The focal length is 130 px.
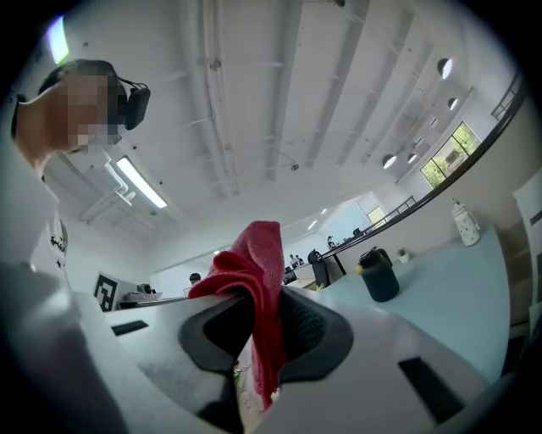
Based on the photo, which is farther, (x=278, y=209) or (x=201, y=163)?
(x=278, y=209)

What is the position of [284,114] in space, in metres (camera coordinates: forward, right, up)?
(1.987, 0.264, 2.046)

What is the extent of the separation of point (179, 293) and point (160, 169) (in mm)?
3748

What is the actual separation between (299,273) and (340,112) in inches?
162.09

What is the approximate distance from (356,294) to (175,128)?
2.847 m

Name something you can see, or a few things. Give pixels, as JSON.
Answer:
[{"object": "table", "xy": [461, 297]}]

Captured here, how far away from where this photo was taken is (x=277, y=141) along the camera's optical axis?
2.587 metres

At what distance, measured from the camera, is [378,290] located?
0.387 metres

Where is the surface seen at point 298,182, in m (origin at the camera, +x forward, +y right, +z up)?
(3.772, 0.846, 1.189)

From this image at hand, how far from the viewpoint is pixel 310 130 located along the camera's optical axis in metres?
2.818

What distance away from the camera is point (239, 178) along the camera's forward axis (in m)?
3.114

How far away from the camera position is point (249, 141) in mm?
2417

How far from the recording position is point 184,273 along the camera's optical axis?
11.778 feet

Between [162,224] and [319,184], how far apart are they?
15.698 feet

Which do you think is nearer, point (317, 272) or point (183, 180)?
point (317, 272)

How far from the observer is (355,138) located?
3298 mm

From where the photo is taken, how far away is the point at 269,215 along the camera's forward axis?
10.664ft

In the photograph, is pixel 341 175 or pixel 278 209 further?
pixel 341 175
